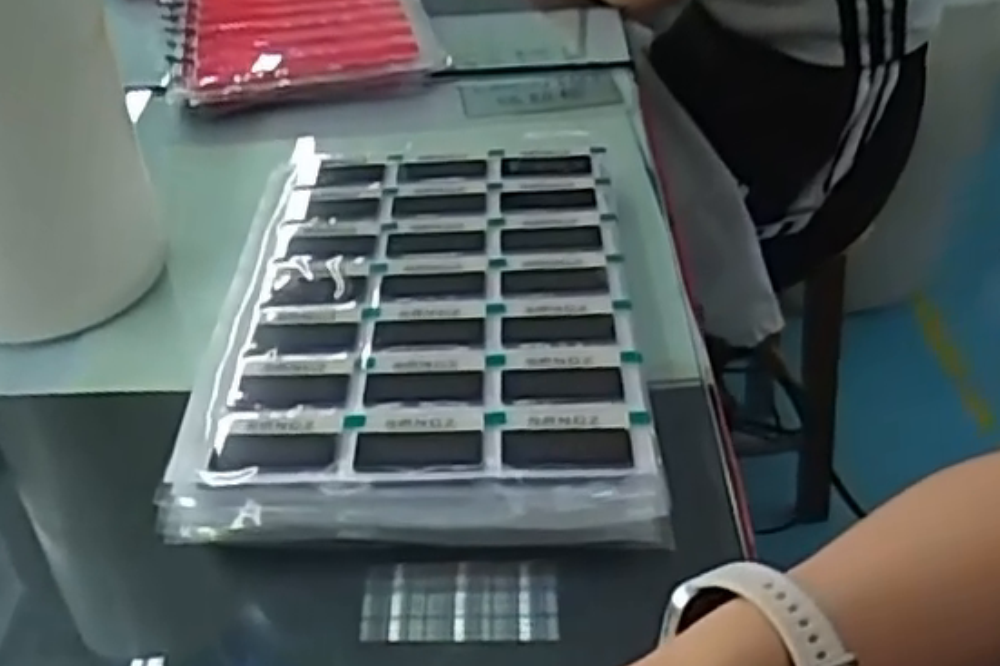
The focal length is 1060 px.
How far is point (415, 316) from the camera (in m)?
0.528
